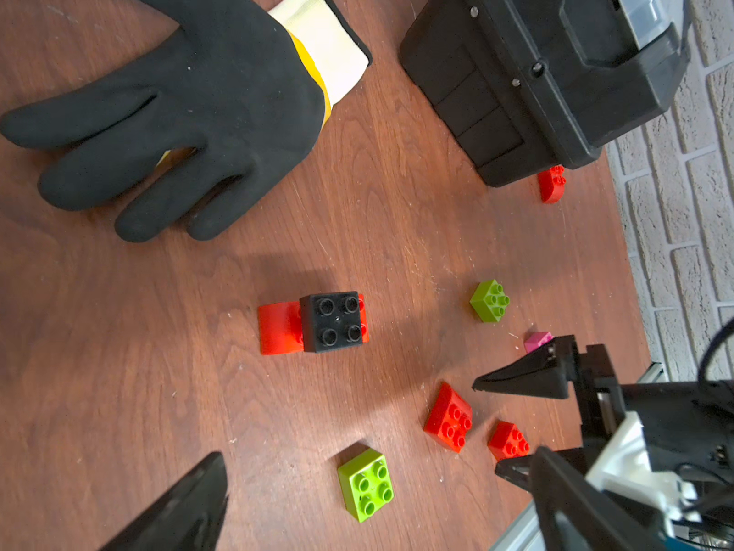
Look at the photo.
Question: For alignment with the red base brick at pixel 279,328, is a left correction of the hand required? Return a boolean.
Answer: True

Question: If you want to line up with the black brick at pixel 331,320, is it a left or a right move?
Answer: Going by the photo, left.

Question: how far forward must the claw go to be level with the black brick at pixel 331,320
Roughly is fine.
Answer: The black brick at pixel 331,320: 92 mm.

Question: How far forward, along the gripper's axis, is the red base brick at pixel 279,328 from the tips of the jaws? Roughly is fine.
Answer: 108 mm from the fingertips.

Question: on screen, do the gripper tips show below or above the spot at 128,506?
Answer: In the picture, the gripper tips are above the spot at 128,506.

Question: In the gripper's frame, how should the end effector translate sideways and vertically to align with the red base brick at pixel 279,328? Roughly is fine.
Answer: It's 67 mm to the left and 29 mm down in the gripper's frame.

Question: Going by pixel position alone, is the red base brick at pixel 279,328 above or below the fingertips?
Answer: The red base brick at pixel 279,328 appears above the fingertips in the 2D image.

